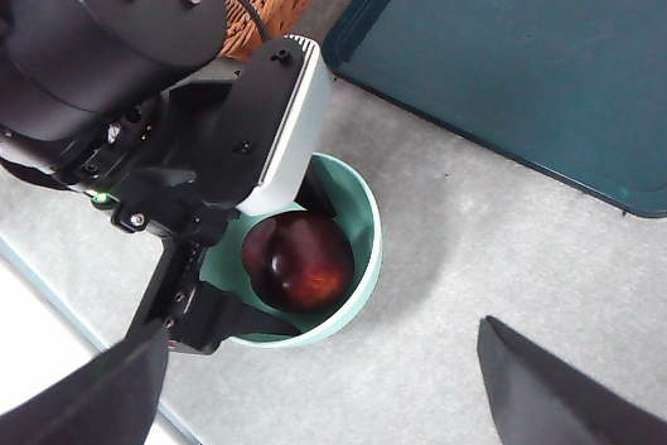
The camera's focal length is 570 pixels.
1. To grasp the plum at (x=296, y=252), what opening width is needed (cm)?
6.4 centimetres
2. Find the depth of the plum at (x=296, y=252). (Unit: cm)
31.3 centimetres
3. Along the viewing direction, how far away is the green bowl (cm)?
33.3 centimetres
